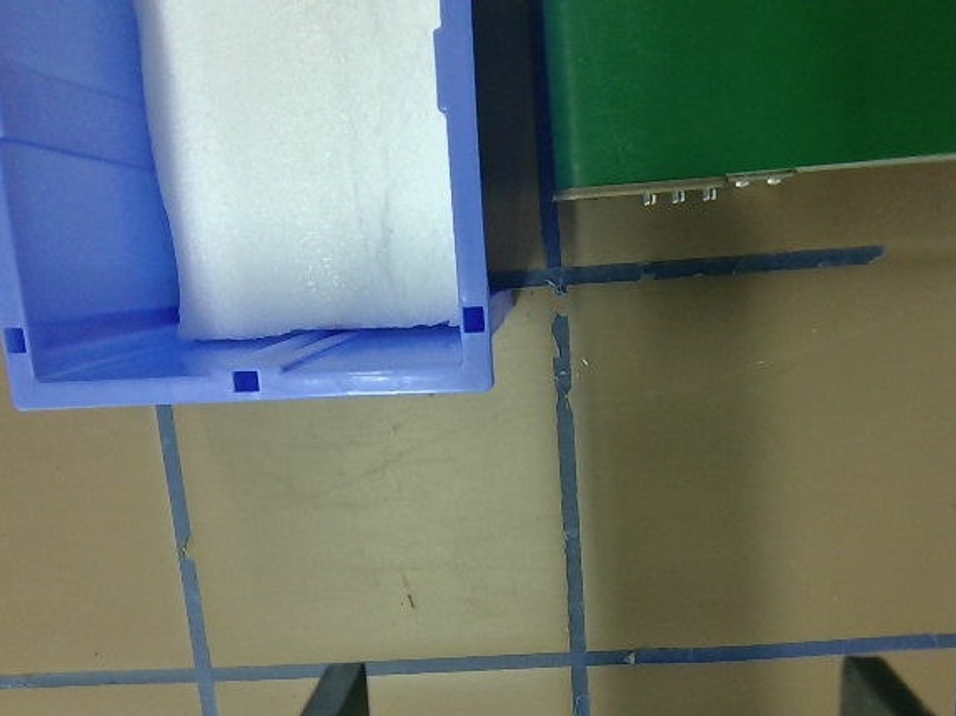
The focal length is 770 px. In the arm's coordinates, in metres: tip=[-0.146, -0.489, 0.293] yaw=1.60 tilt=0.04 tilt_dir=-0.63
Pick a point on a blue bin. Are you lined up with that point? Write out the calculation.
Blue bin: at (87, 248)
Going straight down, the gripper lands at: (573, 426)
Offset right in the image ≈ -0.222 m
Offset up in the image ≈ 0.105 m
Image right, in the arm's axes = (cos(yaw), sin(yaw)) = (cos(1.60), sin(1.60)) = (-0.029, 1.000)
Image up, in the arm's axes = (-sin(yaw), cos(yaw)) = (-1.000, -0.029)
Move = offset right × image right + offset up × image up = -0.222 × (-0.029, 1.000) + 0.105 × (-1.000, -0.029) = (-0.099, -0.225) m
Goal = tip + move = (-0.146, -0.489) + (-0.099, -0.225) = (-0.245, -0.714) m
Length of the move = √((-0.099)² + (-0.225)²) = 0.246 m
Lined up (within 0.02 m)? 0.246 ≥ 0.02, so no
